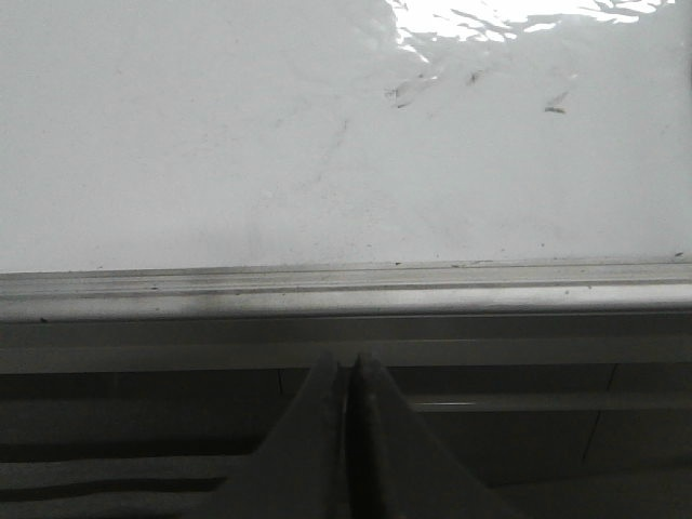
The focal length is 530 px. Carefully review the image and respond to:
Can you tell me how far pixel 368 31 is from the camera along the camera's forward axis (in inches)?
8.48

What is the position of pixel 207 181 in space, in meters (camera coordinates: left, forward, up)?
(0.055, 0.212, 0.023)

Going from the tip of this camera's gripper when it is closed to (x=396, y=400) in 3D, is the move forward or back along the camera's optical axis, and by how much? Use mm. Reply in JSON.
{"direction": "back", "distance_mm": 26}

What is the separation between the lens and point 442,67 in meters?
0.212

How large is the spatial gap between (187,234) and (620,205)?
16.6 centimetres

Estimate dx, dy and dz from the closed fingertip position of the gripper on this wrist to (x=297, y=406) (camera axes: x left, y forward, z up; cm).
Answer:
(0.8, -2.9, 0.6)

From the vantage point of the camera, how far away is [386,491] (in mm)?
66

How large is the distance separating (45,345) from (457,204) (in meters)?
0.167

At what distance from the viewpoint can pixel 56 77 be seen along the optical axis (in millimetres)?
220

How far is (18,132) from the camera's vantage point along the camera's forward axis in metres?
0.218

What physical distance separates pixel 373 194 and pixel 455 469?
144 millimetres

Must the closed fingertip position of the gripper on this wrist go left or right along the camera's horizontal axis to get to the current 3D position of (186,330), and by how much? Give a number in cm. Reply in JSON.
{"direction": "left", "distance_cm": 6.1}

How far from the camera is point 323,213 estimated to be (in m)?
0.208

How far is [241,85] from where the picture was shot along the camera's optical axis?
0.707 ft

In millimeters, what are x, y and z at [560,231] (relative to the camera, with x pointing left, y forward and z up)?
(-81, 202, 2)

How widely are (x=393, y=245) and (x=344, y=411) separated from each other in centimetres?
10.9

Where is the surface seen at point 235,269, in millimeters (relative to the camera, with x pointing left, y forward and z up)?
(43, 207, -12)

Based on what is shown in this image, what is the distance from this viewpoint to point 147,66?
0.717ft

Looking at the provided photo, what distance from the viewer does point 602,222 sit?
20.1cm

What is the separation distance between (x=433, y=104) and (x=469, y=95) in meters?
0.015

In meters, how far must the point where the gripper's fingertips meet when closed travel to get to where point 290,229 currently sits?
0.101

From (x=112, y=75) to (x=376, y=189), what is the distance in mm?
117
